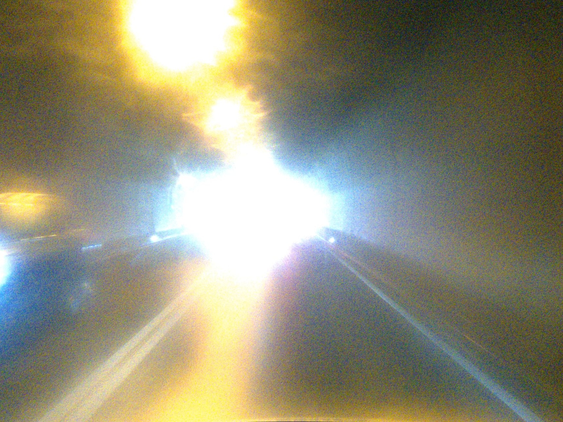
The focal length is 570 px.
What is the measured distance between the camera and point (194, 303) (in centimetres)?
897

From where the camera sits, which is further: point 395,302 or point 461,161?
point 461,161

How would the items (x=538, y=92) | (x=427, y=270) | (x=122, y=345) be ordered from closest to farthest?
(x=122, y=345) < (x=538, y=92) < (x=427, y=270)

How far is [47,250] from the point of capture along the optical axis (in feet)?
21.2

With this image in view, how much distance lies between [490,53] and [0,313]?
26.3 feet

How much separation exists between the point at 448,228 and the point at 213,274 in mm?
5264

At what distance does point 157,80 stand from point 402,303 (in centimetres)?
1028

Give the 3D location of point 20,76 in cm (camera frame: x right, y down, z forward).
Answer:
(-633, -311, 1390)

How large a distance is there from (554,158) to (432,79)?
16.1 feet

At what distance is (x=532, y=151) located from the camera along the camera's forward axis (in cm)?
807

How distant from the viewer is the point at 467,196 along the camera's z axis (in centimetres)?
1092

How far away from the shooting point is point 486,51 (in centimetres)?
927

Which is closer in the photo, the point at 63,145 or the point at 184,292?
the point at 184,292

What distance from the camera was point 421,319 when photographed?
8006mm

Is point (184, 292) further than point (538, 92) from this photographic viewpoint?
Yes

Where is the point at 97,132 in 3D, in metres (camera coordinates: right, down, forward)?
(-6.60, -2.68, 20.49)

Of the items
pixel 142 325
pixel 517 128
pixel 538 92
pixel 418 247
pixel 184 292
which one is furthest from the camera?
pixel 418 247

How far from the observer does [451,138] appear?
1187cm

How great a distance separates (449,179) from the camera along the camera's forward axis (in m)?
12.1

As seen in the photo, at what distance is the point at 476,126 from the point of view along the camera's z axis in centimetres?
1035

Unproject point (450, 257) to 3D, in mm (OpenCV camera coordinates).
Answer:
(3541, 936, 11872)

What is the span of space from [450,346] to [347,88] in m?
12.3

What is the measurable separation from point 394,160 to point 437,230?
518cm
